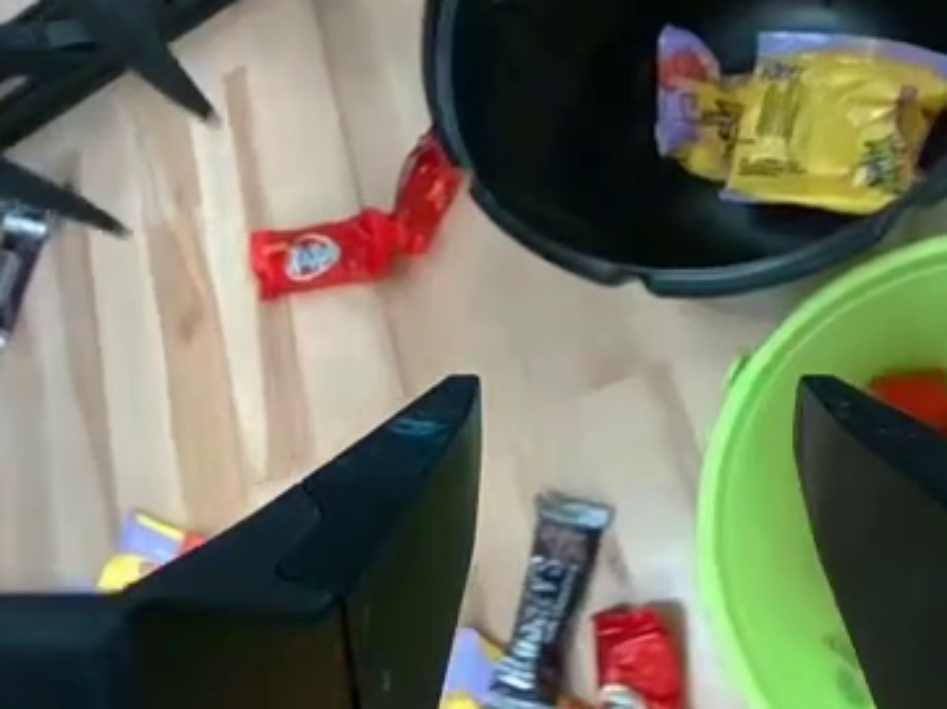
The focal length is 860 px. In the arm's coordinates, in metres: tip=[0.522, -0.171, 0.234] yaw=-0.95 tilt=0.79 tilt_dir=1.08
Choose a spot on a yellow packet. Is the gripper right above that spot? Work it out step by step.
Yellow packet: pixel (830, 137)
Where the gripper would land: (866, 518)
Offset right in the image ≈ 0.005 m, after correcting for the viewing angle (in raw pixels, the point is left of the landing spot)
Offset up in the image ≈ 0.131 m
Image right, in the arm's axes = (cos(yaw), sin(yaw)) = (cos(-0.95), sin(-0.95)) = (0.582, -0.813)
Image up, in the arm's axes = (-sin(yaw), cos(yaw)) = (0.813, 0.582)
Move = offset right × image right + offset up × image up = 0.005 × (0.582, -0.813) + 0.131 × (0.813, 0.582) = (0.109, 0.072) m
Target = tip + move = (0.522, -0.171) + (0.109, 0.072) = (0.631, -0.099) m
Length of the move = √(0.109² + 0.072²) = 0.131 m
Lined up (within 0.02 m)? 0.131 ≥ 0.02, so no
